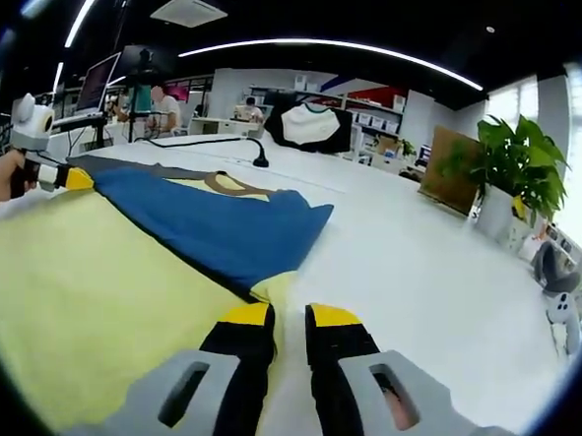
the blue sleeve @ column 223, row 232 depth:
0.181 m
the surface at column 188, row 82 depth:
5.339 m
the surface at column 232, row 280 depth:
0.132 m
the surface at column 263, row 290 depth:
0.123 m
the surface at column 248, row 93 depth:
5.177 m
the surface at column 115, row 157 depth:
0.362 m
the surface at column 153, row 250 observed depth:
0.143 m
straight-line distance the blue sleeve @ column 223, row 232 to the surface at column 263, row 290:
0.079 m
